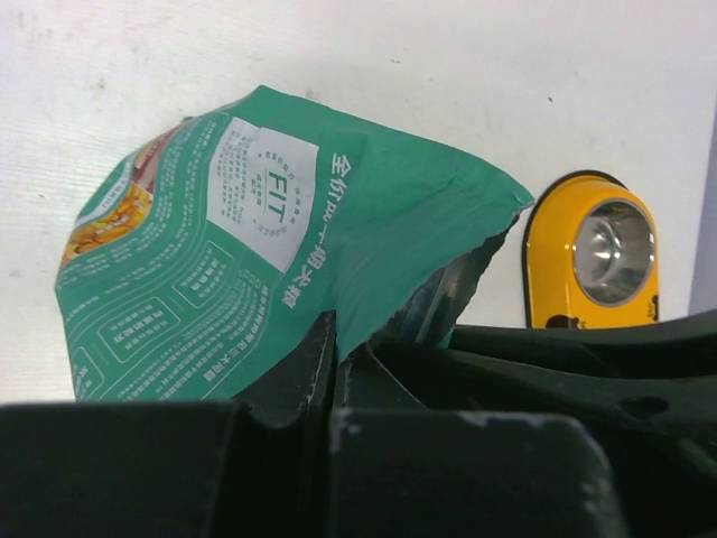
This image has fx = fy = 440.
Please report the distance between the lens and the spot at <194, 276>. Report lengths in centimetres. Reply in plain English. From where the picture was taken, the spot at <194, 276> is about 20.5 cm away.
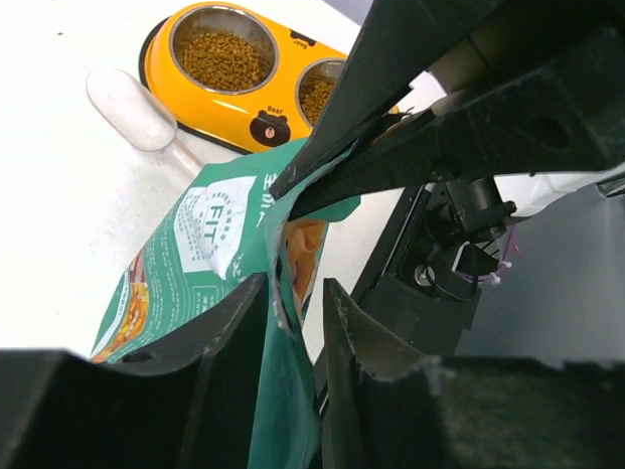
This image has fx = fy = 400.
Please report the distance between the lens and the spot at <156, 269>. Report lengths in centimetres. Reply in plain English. From where the picture was taken, the spot at <156, 269> is about 25.8 cm away.
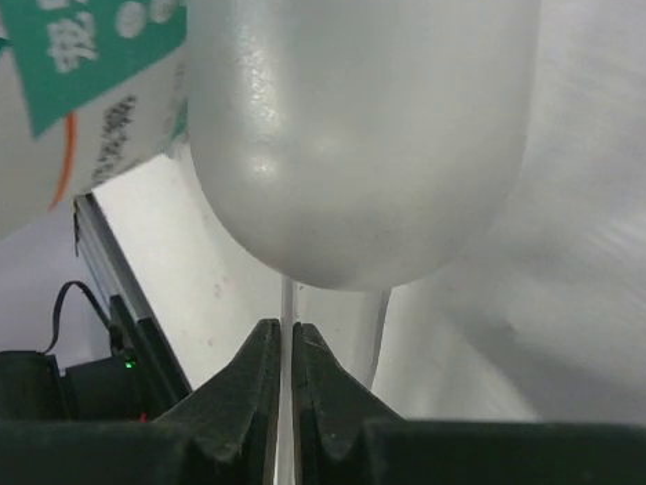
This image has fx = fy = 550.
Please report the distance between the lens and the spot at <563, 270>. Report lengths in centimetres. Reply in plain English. From where the picture was taken, the spot at <563, 270> is about 12.7 cm away.
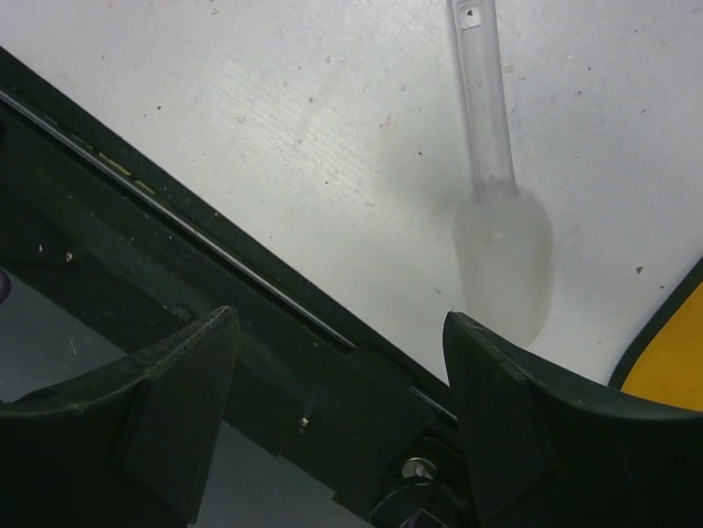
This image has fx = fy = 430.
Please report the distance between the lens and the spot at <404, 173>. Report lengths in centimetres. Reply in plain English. From where the picture was taken, the spot at <404, 173> is about 28.7 cm away.
